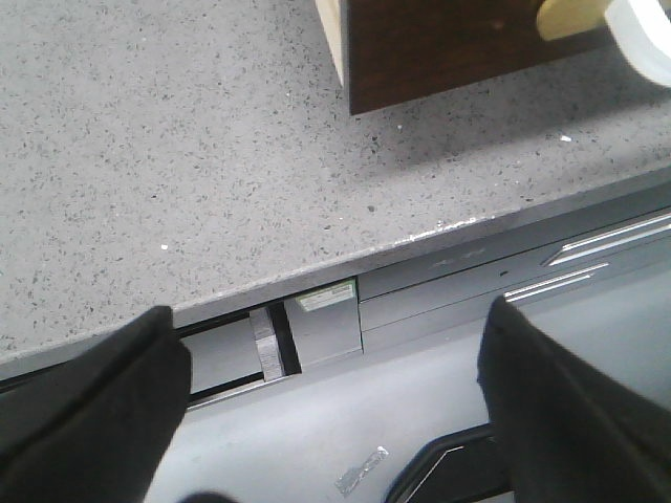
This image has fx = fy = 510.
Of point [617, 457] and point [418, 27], point [418, 27] is lower.
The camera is 26.0 centimeters above the work surface.
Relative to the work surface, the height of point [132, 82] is 0.0 centimeters.
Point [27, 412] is 18.8 centimeters above the work surface.
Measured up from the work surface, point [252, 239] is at 0.0 centimeters.
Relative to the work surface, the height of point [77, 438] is 18.3 centimeters.
